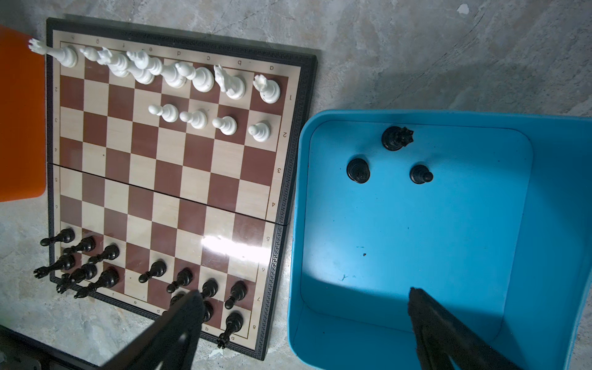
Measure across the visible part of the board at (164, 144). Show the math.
Real size ≈ 28.6 cm
Edges: (137, 313), (182, 37)
Size in the image = sqrt((182 - 137)^2 + (313 - 37)^2) = 280 px
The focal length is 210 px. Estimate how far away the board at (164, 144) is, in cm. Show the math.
Depth = focal length * real size / size in the image = 210 * 28.6 / 280 = 21.4 cm
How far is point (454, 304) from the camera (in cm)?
19.1
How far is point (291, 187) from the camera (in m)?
0.193
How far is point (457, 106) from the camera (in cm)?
17.5
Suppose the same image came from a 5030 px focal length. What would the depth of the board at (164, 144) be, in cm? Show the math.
Depth = focal length * real size / size in the image = 5030 * 28.6 / 280 = 513.8 cm
